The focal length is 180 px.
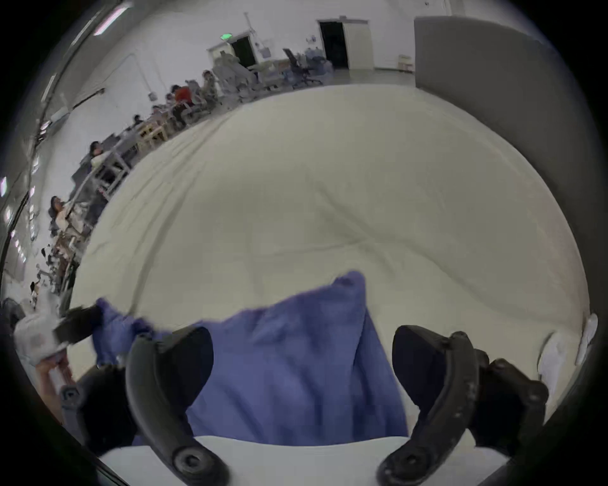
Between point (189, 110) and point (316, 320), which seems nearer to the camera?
point (316, 320)

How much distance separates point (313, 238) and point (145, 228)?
441mm

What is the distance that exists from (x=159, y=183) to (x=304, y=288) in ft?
2.055

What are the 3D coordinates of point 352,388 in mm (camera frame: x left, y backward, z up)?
(-47, -133, -140)

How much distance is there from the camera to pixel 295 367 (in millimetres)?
152

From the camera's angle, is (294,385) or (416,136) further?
(416,136)

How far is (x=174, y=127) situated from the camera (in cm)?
325.1

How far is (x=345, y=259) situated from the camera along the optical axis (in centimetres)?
21.4

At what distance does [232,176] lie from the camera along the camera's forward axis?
0.363 metres

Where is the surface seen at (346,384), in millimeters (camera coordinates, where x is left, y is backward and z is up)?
(-41, -134, -134)

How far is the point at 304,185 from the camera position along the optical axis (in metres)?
0.296

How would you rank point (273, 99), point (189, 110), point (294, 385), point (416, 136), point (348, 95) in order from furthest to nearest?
1. point (189, 110)
2. point (273, 99)
3. point (348, 95)
4. point (416, 136)
5. point (294, 385)

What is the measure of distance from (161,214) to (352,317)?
0.479 m

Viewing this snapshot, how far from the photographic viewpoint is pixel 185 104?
273.3cm

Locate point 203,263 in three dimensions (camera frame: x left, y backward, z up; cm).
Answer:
(15.8, -25.2, -3.1)

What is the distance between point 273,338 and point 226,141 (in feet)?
1.933

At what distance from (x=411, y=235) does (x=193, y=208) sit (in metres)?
0.401

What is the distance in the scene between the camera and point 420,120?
389mm

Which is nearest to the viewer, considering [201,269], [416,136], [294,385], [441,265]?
[294,385]

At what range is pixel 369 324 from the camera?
0.555ft

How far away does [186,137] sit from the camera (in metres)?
0.719

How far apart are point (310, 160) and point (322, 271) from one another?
234 millimetres
